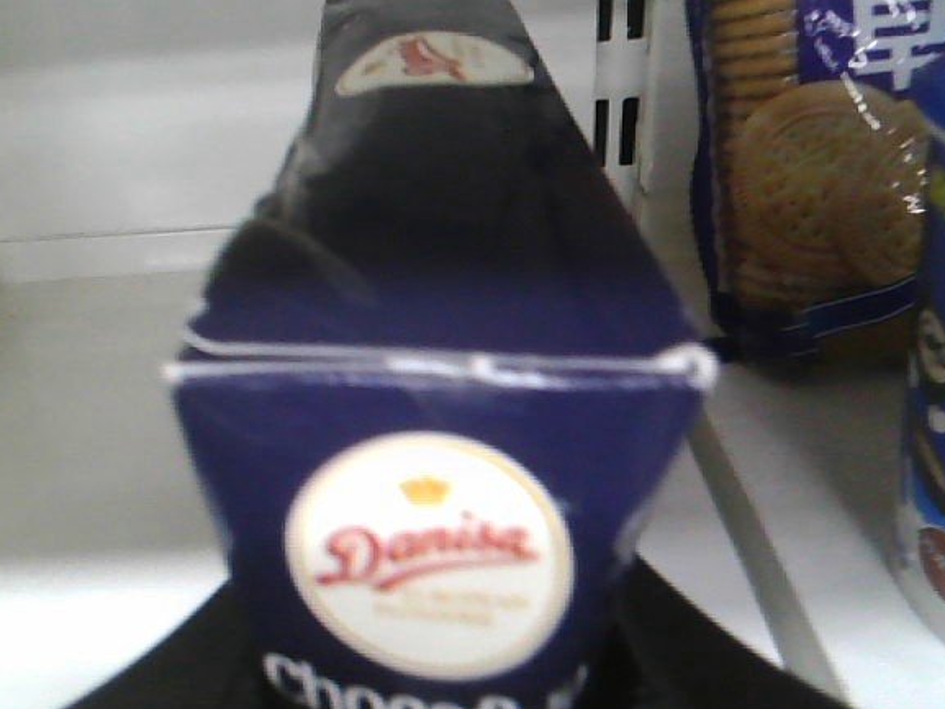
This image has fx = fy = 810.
distance from fingertips to the navy Danisa cookie box at (433, 555) (millimetres): 60
the biscuit pack at (809, 179) lateral position vs fingertips (millimetres; positive means right): 105
the biscuit pack at (809, 179) observed depth (millimetres): 225
wrist image vertical delta from the gripper axis to the biscuit pack at (809, 179) (millimetres; use signs: + is down): -39
